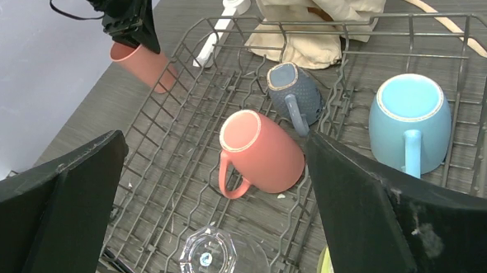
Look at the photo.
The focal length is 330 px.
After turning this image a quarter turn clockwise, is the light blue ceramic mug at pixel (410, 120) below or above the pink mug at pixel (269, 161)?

below

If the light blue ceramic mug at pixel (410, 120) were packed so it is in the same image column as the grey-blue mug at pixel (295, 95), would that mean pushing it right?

no

